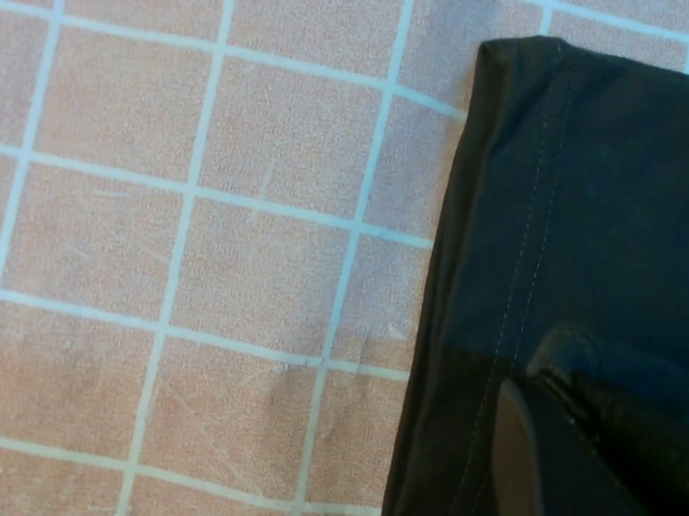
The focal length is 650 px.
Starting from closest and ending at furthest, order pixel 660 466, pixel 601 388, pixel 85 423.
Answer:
1. pixel 660 466
2. pixel 601 388
3. pixel 85 423

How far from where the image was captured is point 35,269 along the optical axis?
0.18 metres

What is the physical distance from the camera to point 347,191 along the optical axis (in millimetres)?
188

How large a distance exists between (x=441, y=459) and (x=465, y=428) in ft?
0.04

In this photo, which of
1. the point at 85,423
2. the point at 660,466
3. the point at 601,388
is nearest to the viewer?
the point at 660,466

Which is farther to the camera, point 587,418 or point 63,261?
point 63,261

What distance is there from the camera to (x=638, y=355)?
18.4 cm

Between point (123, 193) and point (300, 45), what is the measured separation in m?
0.07

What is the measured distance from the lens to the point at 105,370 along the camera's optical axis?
0.582ft

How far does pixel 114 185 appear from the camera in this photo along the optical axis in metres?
0.18

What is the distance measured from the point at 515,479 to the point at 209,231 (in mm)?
111

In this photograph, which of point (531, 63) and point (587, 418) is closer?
point (587, 418)

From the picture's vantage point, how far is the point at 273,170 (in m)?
0.19

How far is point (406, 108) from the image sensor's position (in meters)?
0.19

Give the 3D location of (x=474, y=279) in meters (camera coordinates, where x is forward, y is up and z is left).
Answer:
(0.185, -0.006, -0.037)

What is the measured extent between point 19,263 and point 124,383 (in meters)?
0.04

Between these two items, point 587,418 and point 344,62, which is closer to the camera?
point 587,418

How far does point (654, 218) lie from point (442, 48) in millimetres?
78

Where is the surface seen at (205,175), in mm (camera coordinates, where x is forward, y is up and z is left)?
(184, 24, 40)

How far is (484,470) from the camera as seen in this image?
179 mm

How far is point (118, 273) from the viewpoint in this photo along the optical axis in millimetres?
179

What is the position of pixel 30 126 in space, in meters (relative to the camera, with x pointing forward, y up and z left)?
(0.178, 0.037, 0.088)

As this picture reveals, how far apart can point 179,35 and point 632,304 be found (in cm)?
14.9
